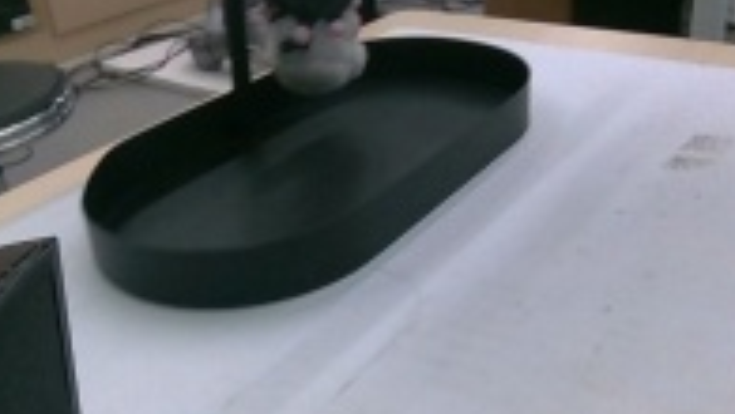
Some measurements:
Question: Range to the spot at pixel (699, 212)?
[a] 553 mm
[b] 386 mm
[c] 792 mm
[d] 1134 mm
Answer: b

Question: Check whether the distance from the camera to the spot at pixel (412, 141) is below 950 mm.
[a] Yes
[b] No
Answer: a

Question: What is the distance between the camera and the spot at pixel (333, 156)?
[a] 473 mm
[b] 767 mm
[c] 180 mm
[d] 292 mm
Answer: a

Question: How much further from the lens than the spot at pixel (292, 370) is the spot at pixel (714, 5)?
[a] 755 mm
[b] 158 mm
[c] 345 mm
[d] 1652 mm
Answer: d

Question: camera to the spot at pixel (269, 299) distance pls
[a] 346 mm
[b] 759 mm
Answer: a

